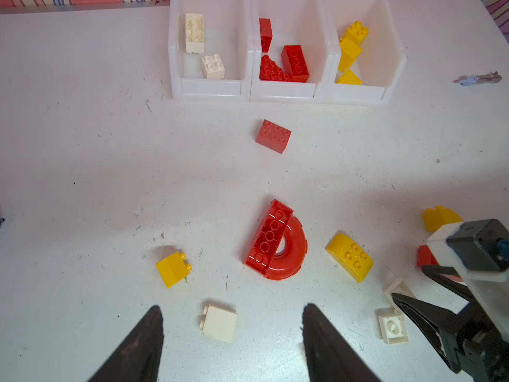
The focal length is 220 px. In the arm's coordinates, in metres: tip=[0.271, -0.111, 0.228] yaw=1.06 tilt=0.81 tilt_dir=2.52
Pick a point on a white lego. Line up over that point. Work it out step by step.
White lego: at (218, 324)
Where the gripper would land: (209, 291)
Offset right in the picture ≈ 0.011 m
Offset up in the picture ≈ -0.034 m
Picture right, in the arm's axes = (cos(yaw), sin(yaw)) = (cos(1.06), sin(1.06)) = (0.489, 0.872)
Picture up, in the arm's axes = (-sin(yaw), cos(yaw)) = (-0.872, 0.489)
Move = offset right × picture right + offset up × picture up = 0.011 × (0.489, 0.872) + (-0.034) × (-0.872, 0.489) = (0.035, -0.007) m
Target = tip + move = (0.271, -0.111) + (0.035, -0.007) = (0.306, -0.118) m
Length of the move = √(0.035² + (-0.007)²) = 0.036 m
Lined up before moving (within 0.02 m)? 0.036 ≥ 0.02, so no
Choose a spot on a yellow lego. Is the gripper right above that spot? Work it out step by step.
Yellow lego: at (343, 249)
Where the gripper would land: (209, 291)
Offset right in the picture ≈ 0.186 m
Offset up in the picture ≈ 0.052 m
Picture right, in the arm's axes = (cos(yaw), sin(yaw)) = (cos(1.06), sin(1.06)) = (0.489, 0.872)
Picture up, in the arm's axes = (-sin(yaw), cos(yaw)) = (-0.872, 0.489)
Move = offset right × picture right + offset up × picture up = 0.186 × (0.489, 0.872) + 0.052 × (-0.872, 0.489) = (0.046, 0.188) m
Target = tip + move = (0.271, -0.111) + (0.046, 0.188) = (0.317, 0.077) m
Length of the move = √(0.046² + 0.188²) = 0.194 m
Lined up (within 0.02 m)? 0.194 ≥ 0.02, so no
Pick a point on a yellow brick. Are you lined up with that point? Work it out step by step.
Yellow brick: at (348, 79)
Where the gripper would land: (209, 291)
Offset right in the picture ≈ 0.222 m
Offset up in the picture ≈ 0.315 m
Picture right, in the arm's axes = (cos(yaw), sin(yaw)) = (cos(1.06), sin(1.06)) = (0.489, 0.872)
Picture up, in the arm's axes = (-sin(yaw), cos(yaw)) = (-0.872, 0.489)
Move = offset right × picture right + offset up × picture up = 0.222 × (0.489, 0.872) + 0.315 × (-0.872, 0.489) = (-0.166, 0.348) m
Target = tip + move = (0.271, -0.111) + (-0.166, 0.348) = (0.105, 0.237) m
Length of the move = √((-0.166)² + 0.348²) = 0.386 m
Lined up (within 0.02 m)? 0.386 ≥ 0.02, so no
